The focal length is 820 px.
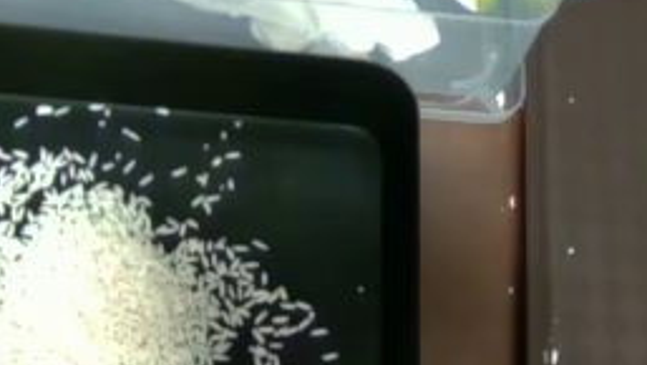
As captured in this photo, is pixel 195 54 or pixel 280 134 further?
pixel 280 134

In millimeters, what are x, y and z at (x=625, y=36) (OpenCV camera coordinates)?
(162, -78, 421)

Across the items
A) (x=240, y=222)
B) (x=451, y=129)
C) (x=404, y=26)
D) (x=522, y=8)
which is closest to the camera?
(x=522, y=8)

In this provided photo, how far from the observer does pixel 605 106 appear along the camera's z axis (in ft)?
1.31

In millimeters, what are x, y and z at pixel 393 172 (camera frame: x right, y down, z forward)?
(32, -5, 364)

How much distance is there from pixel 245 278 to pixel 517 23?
153 millimetres

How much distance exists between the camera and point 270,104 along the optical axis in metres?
0.37

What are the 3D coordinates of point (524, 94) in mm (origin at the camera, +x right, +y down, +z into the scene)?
(100, -44, 395)

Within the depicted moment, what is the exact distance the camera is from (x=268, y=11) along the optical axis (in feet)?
1.09

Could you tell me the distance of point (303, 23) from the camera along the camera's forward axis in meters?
0.34

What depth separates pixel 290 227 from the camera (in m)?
0.36

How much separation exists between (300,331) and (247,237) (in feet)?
0.15

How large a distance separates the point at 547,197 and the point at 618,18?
0.12 metres

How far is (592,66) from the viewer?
41.0 cm

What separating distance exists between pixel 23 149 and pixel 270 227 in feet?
0.36

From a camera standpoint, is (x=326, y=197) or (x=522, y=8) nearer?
(x=522, y=8)

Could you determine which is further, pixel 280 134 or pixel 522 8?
pixel 280 134

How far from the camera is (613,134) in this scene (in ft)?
1.29

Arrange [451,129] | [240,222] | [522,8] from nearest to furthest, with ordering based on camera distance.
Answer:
[522,8], [240,222], [451,129]

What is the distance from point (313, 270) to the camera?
35.0cm

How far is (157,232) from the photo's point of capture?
352mm

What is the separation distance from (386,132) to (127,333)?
0.452ft

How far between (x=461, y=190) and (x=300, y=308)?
0.305 feet
